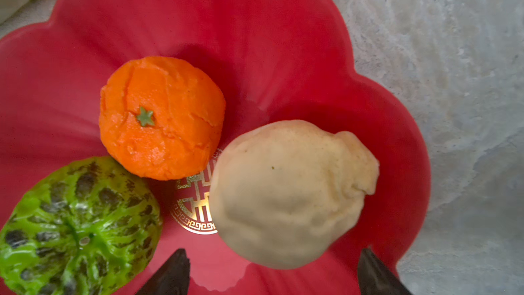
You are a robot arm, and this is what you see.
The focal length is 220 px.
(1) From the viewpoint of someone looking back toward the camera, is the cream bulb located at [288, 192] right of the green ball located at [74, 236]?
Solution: No.
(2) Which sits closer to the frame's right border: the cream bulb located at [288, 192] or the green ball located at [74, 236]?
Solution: The cream bulb.
